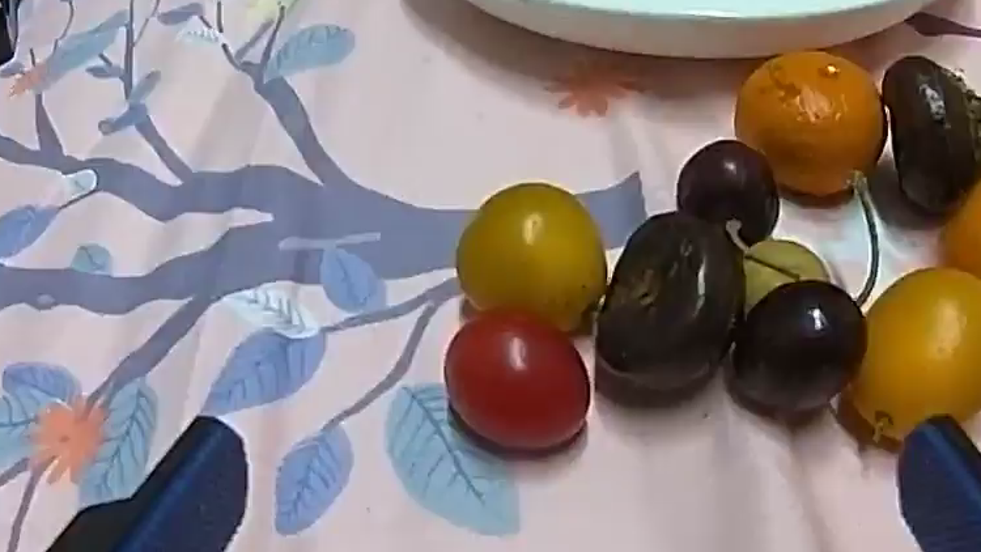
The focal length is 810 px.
The physical width of the red tomato-like fruit at (514, 374) comes out to 31 mm.
